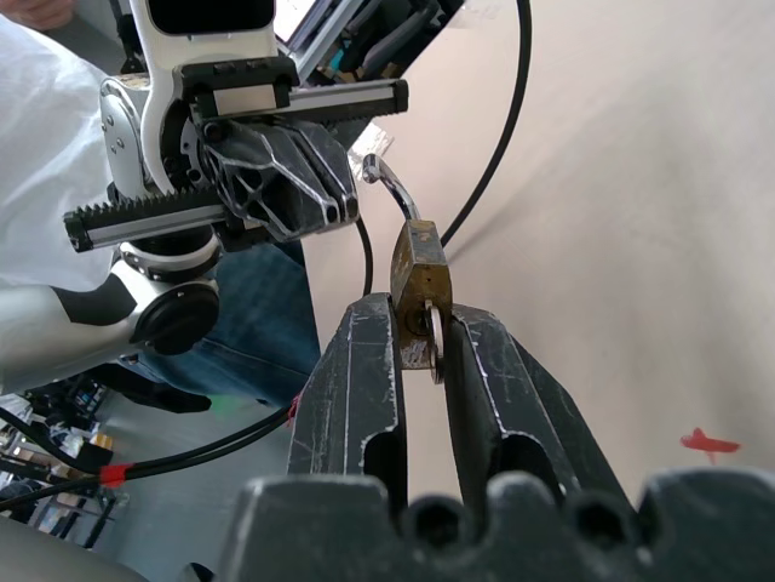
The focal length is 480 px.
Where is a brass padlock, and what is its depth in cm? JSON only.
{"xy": [419, 268], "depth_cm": 9.1}
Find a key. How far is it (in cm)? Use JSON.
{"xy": [431, 344], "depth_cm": 9.3}
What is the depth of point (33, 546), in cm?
24.7
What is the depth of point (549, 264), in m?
0.241
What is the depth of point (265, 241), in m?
0.175
